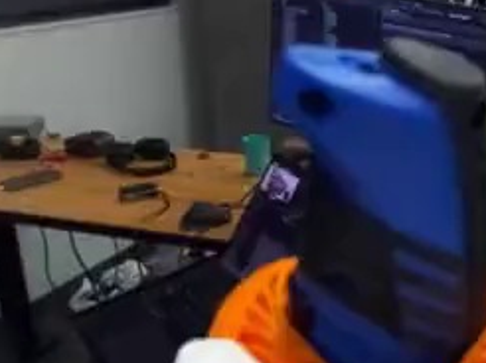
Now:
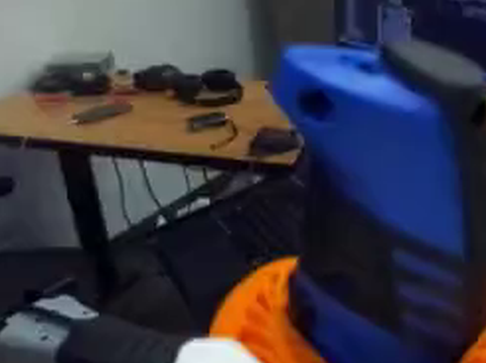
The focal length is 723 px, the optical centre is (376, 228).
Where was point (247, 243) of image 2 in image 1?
[177, 328]
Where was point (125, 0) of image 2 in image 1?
[59, 63]
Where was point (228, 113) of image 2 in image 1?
[160, 184]
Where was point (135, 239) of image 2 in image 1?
[58, 302]
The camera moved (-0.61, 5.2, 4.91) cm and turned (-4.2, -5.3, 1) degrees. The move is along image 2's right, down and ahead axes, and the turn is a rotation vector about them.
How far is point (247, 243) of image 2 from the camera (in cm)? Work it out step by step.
Match in image 1: (177, 328)
Lens distortion: small
Corrected for the turn = (177, 328) rotated by (4.2, 5.3, -1) degrees = (250, 276)
Parallax in y = 276 - 243 = 33 px
Pixels from centre = 276 - 228 = 48 px
Depth = (focal length * move down - pixels from centre * move ahead) / parallax = (723 * 5.2 - 48 * 4.91) / 33 = (3759.6 - 235.68) / 33 = 3523.92 / 33 = 106.8 cm
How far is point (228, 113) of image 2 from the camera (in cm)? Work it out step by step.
Match in image 1: (160, 184)
Lens distortion: small
Corrected for the turn = (160, 184) rotated by (4.2, 5.3, -1) degrees = (229, 135)
Parallax in y = 135 - 113 = 22 px
Pixels from centre = 135 - 228 = -93 px
Depth = (focal length * move down - pixels from centre * move ahead) / parallax = (723 * 5.2 - (-93) * 4.91) / 22 = (3759.6 - (-456.63)) / 22 = 4216.23 / 22 = 191.6 cm
